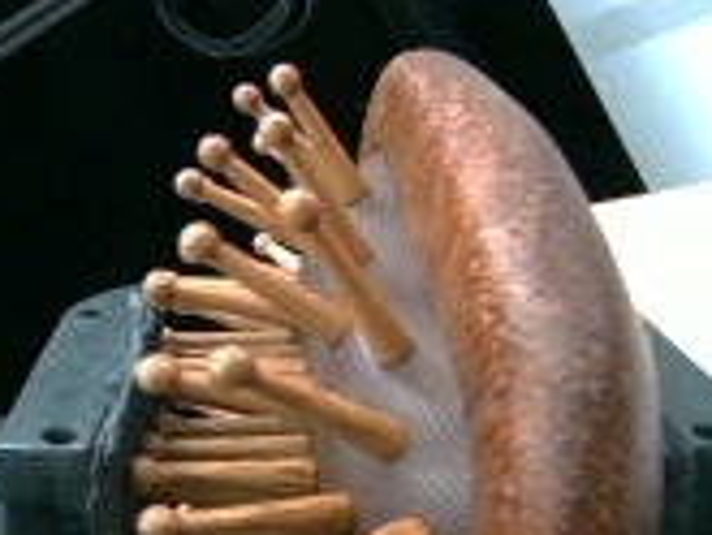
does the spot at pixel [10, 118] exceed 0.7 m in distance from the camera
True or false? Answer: true
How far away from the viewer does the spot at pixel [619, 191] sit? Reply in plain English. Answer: Looking through the camera, the spot at pixel [619, 191] is about 1.52 m away.
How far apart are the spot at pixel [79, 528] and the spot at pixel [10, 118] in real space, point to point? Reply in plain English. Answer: Between the spot at pixel [79, 528] and the spot at pixel [10, 118], the distance is 1.35 m.
